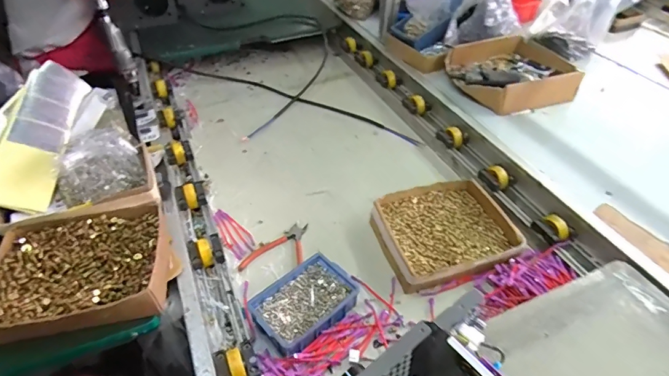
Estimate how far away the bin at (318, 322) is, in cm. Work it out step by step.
Opposite edges: (265, 335), (346, 272)
Real size ~ 15.7 cm
Size in pixels = sqrt((346 - 265)**2 + (335 - 272)**2) = 103 px
Focal length ~ 430 px
Depth = focal length * real size / size in pixels = 430 * 15.7 / 103 = 65.5 cm
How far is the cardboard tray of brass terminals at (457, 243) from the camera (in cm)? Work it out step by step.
Opposite edges: (381, 249), (503, 210)
Real size ~ 22.6 cm
Size in pixels = sqrt((503 - 381)**2 + (249 - 210)**2) = 128 px
Depth = focal length * real size / size in pixels = 430 * 22.6 / 128 = 75.9 cm
